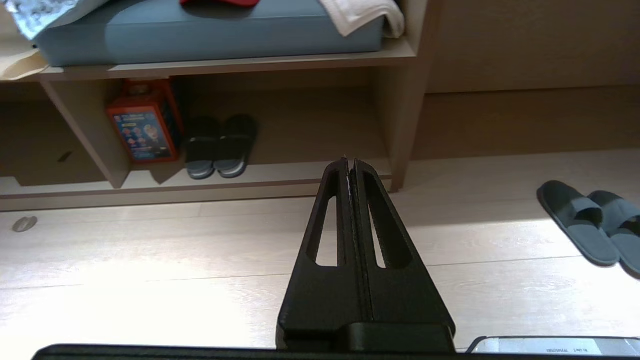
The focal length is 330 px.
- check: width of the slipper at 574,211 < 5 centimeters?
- no
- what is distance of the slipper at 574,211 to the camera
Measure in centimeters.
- 85.6 centimeters
